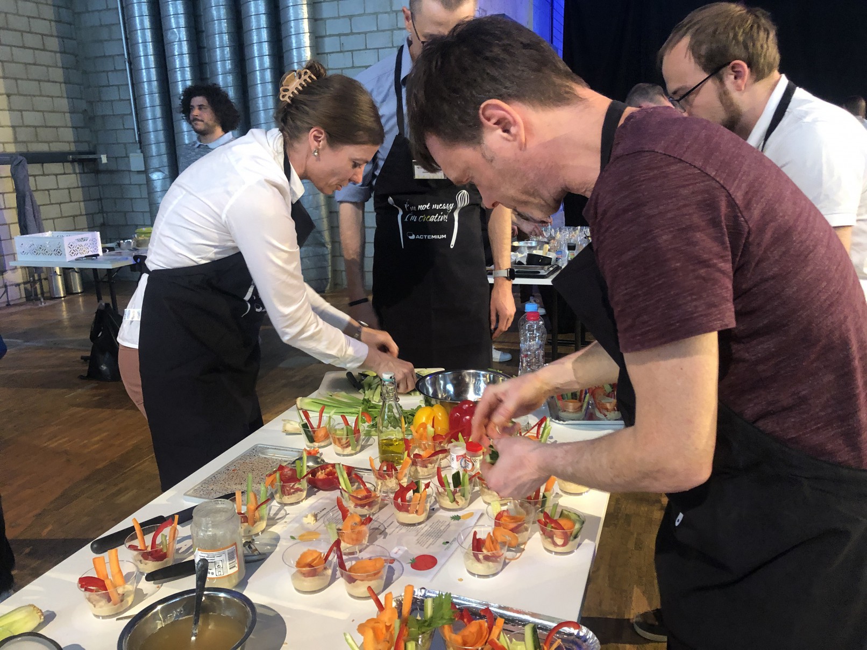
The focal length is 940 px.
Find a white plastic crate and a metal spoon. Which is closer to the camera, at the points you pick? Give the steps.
White plastic crate: at (56, 246), depth ≈ 418.9 cm
Metal spoon: at (199, 593), depth ≈ 125.7 cm
Compare the depths: 125.7 < 418.9
Closer: metal spoon
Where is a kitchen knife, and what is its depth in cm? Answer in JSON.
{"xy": [151, 522], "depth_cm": 148.7}
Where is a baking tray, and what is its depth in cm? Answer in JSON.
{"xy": [240, 471], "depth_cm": 171.5}
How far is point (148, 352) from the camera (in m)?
1.944
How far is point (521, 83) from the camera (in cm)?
115.9
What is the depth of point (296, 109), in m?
1.914
